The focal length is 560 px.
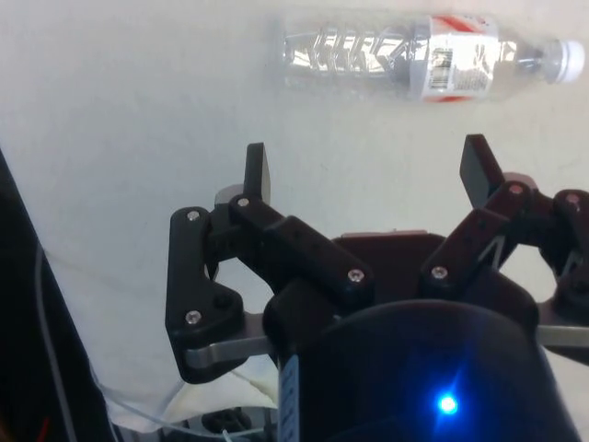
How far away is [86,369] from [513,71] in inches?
24.88

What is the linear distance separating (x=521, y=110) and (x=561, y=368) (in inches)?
14.94

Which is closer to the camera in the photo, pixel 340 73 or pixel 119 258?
pixel 340 73

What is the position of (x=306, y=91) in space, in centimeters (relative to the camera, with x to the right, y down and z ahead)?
(0.9, -12.1, 48.5)

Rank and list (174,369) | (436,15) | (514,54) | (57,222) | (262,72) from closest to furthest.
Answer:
(514,54), (436,15), (262,72), (57,222), (174,369)

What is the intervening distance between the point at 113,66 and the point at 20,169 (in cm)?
15.2

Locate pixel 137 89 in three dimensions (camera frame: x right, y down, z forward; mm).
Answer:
(-138, -122, 488)

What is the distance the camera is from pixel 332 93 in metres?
0.49

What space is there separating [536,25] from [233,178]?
0.956 feet

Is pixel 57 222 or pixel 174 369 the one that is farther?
pixel 174 369

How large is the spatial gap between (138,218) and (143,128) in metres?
0.11

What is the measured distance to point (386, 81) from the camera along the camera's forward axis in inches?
18.75

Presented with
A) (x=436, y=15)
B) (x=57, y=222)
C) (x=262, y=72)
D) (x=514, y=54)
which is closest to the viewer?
(x=514, y=54)

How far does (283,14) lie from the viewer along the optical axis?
44.5 cm

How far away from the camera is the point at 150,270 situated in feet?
2.04

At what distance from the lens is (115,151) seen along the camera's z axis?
52.8 cm

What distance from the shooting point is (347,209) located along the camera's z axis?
22.19 inches

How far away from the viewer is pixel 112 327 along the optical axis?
26.91 inches

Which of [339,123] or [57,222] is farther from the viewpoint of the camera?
[57,222]

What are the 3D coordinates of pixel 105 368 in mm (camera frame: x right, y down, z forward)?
(-249, 179, 734)

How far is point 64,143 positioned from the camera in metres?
0.52

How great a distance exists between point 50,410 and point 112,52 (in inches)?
29.64

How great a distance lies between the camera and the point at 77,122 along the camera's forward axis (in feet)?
1.67
